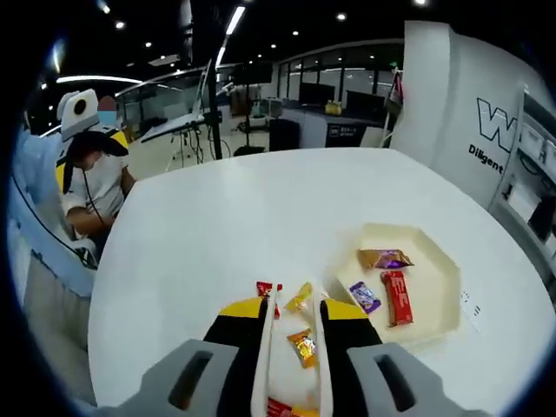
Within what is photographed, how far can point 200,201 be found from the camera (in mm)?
362

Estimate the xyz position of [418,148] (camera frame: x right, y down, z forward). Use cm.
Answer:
(160.2, -85.5, 174.2)

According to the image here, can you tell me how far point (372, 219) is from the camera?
33.8 cm

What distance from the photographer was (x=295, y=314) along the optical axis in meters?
0.192

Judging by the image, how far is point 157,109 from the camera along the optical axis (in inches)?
130.10

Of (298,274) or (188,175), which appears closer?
(298,274)

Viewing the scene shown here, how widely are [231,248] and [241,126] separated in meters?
4.289

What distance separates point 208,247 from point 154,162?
3.442 meters

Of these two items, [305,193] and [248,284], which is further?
[305,193]

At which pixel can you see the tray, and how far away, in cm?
(439,287), 19.8 cm

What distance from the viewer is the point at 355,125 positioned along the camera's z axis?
6.273ft

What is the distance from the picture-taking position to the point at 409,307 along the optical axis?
0.171 meters

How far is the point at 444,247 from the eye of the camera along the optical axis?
0.277 m

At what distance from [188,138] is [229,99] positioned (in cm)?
140.8

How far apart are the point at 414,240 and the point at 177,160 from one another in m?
3.290

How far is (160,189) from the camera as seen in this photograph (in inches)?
15.80

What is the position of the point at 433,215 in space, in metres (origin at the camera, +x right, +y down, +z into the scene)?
(0.371, -0.003, 0.362)

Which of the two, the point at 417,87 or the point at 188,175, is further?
the point at 417,87
